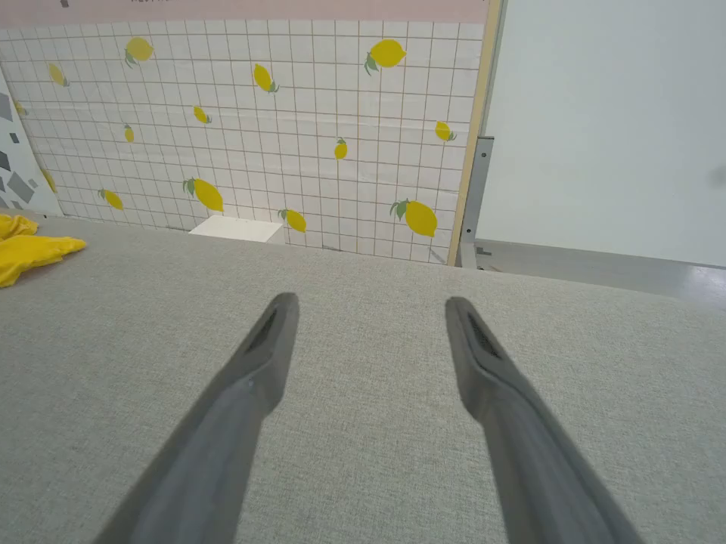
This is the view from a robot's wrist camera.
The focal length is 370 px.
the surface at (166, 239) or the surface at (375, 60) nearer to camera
the surface at (166, 239)
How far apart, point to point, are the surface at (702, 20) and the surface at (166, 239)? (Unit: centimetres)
113.6 centimetres
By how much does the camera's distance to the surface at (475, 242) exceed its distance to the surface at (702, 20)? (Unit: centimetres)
37.5 centimetres
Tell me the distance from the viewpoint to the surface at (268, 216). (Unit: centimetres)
101.9 centimetres
